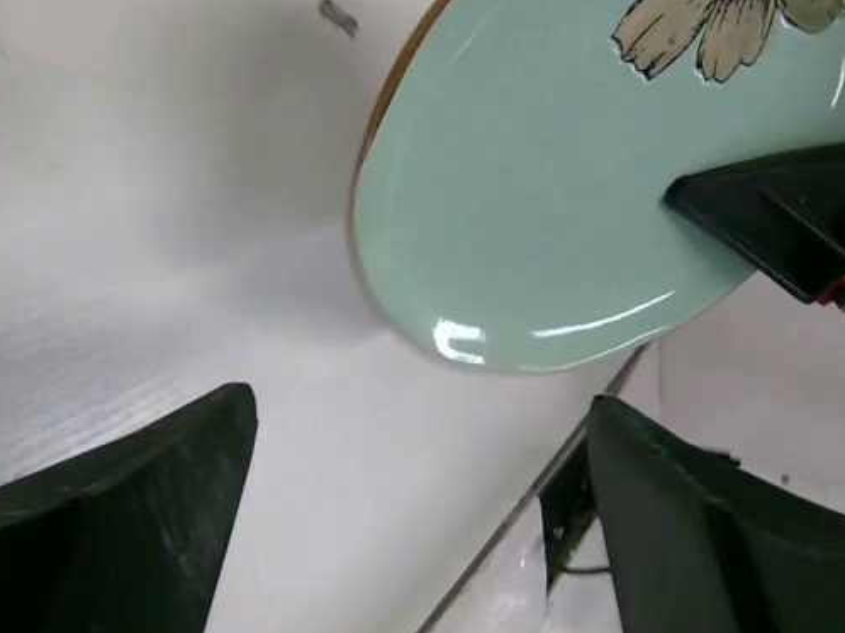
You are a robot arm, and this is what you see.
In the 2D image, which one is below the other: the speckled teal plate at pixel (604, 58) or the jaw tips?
In the 2D image, the jaw tips are below the speckled teal plate at pixel (604, 58).
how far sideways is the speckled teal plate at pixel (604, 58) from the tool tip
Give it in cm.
Approximately 5.2 cm right.
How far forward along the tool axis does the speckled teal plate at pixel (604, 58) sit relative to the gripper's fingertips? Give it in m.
Roughly 0.104 m ahead of the tips.
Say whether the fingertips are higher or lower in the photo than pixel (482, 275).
The fingertips are lower in the photo.
